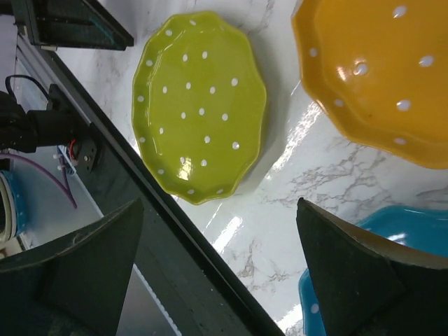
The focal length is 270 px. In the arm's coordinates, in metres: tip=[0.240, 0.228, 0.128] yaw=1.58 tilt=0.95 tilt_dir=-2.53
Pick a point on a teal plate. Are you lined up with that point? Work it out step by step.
Teal plate: pixel (420, 224)
Going straight down, the gripper lands at: (303, 176)
Offset right in the picture ≈ 0.087 m
Offset up in the picture ≈ -0.021 m
Picture right, in the arm's axes = (cos(yaw), sin(yaw)) = (cos(1.58), sin(1.58)) = (-0.009, 1.000)
Picture up, in the arm's axes = (-sin(yaw), cos(yaw)) = (-1.000, -0.009)
Move = offset right * picture right + offset up * picture up = 0.087 * (-0.009, 1.000) + (-0.021) * (-1.000, -0.009) = (0.020, 0.087) m
Target = tip + move = (0.240, 0.228) + (0.020, 0.087) = (0.260, 0.315) m
Distance to move = sqrt(0.020^2 + 0.087^2) = 0.089 m
Lined up (within 0.02 m)? 0.089 >= 0.02, so no
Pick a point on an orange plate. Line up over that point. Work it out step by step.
Orange plate: pixel (378, 70)
Going straight down, the gripper lands at: (303, 176)
Offset right in the picture ≈ 0.056 m
Offset up in the picture ≈ 0.080 m
Picture right, in the arm's axes = (cos(yaw), sin(yaw)) = (cos(1.58), sin(1.58)) = (-0.009, 1.000)
Picture up, in the arm's axes = (-sin(yaw), cos(yaw)) = (-1.000, -0.009)
Move = offset right * picture right + offset up * picture up = 0.056 * (-0.009, 1.000) + 0.080 * (-1.000, -0.009) = (-0.081, 0.055) m
Target = tip + move = (0.240, 0.228) + (-0.081, 0.055) = (0.159, 0.283) m
Distance to move = sqrt((-0.081)^2 + 0.055^2) = 0.098 m
Already lined up (within 0.02 m)? 0.098 >= 0.02, so no
